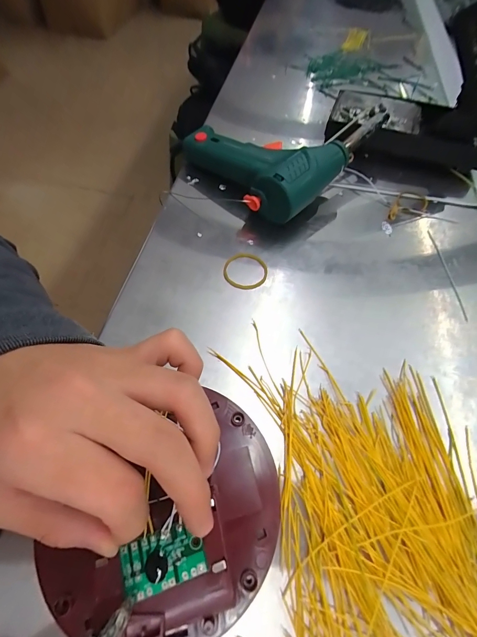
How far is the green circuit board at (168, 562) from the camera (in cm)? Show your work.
Edges: (122, 577), (202, 543)
Actual size: about 3.9 cm
Size in pixels = sqrt((202 - 122)^2 + (577 - 543)^2) = 87 px
Focal length: about 310 px
Distance from the camera = focal length * actual size / size in pixels = 310 * 3.9 / 87 = 13.9 cm
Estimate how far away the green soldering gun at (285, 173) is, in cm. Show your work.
Edges: (183, 140), (387, 121)
Actual size: about 20.6 cm
Size in pixels = sqrt((387 - 183)^2 + (140 - 121)^2) = 205 px
Distance from the camera = focal length * actual size / size in pixels = 310 * 20.6 / 205 = 31.2 cm
